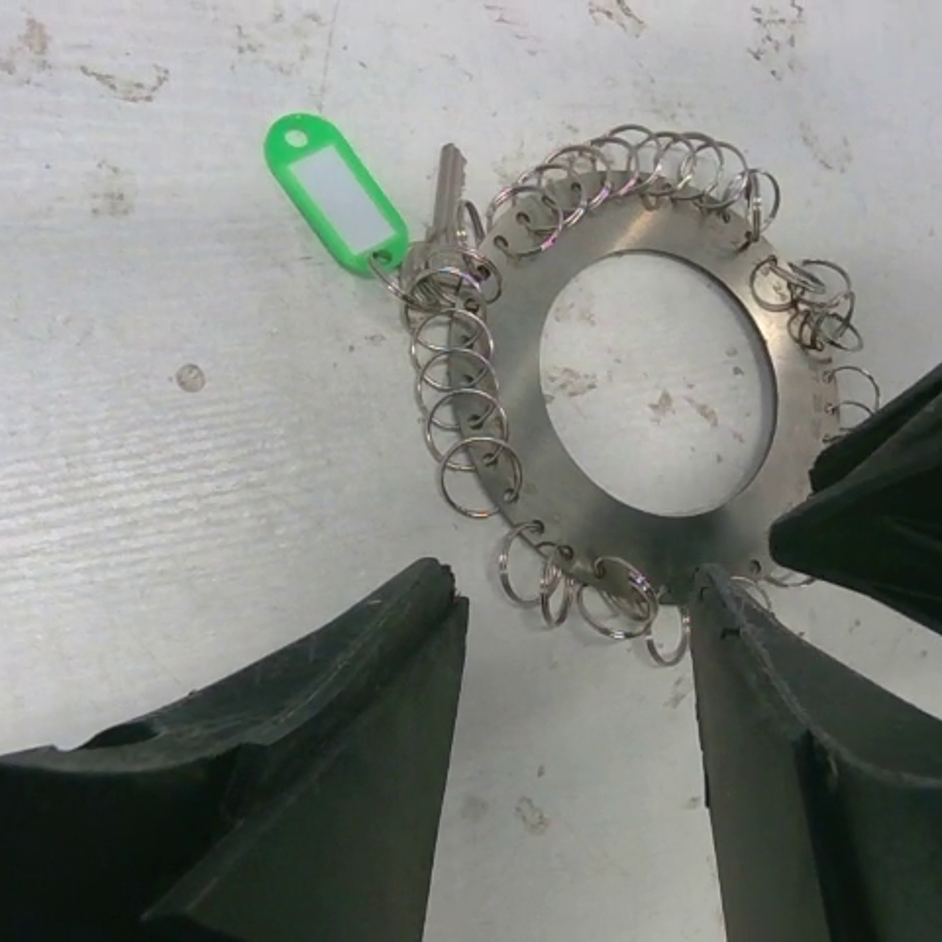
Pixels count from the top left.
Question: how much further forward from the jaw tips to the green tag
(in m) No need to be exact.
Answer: about 0.12 m

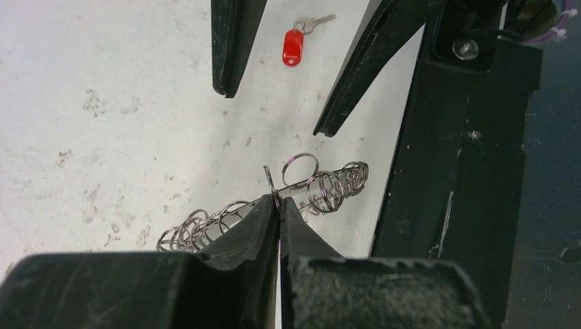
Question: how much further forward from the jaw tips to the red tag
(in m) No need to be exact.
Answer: about 0.26 m

